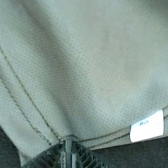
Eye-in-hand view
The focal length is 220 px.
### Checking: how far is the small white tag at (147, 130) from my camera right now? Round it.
About 16 centimetres.

